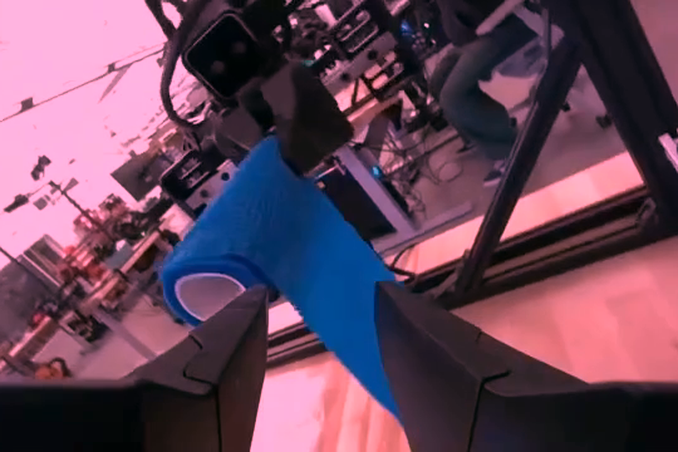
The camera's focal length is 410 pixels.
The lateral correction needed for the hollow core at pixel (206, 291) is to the left.
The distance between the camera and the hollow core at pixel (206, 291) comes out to 13.4 cm.
